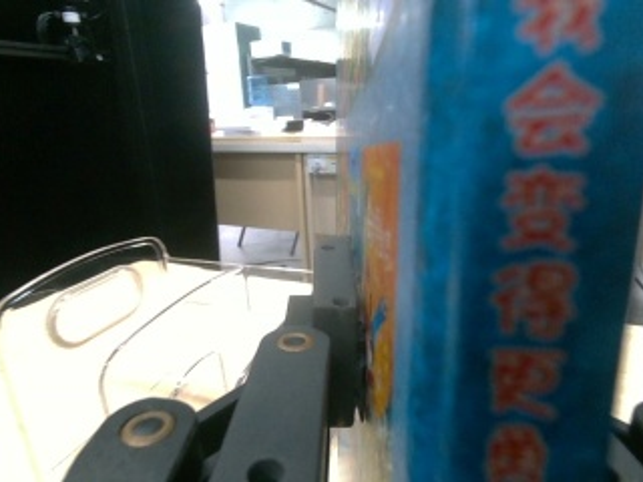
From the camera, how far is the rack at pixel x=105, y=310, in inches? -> About 12.1 inches.
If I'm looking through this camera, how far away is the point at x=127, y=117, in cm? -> About 143.4 centimetres.
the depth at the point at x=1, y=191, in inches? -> About 48.3 inches.
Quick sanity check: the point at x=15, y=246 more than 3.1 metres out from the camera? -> No.
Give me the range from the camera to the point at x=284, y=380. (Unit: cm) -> About 7.0 centimetres.
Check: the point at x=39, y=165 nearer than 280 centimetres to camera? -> Yes.
